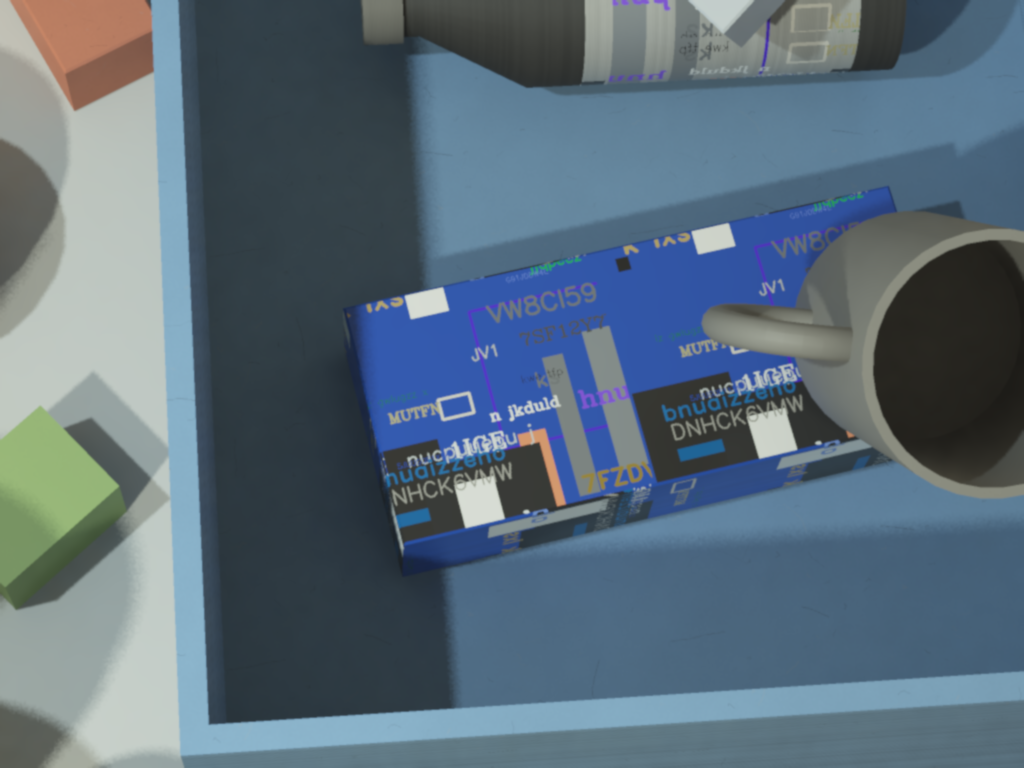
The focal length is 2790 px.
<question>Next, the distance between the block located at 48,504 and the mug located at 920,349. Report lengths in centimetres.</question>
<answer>27.5 cm</answer>
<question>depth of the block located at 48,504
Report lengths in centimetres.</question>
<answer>86.5 cm</answer>
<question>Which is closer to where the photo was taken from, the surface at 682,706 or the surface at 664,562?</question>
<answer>The surface at 682,706</answer>
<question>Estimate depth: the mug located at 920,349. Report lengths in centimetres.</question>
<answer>86.5 cm</answer>
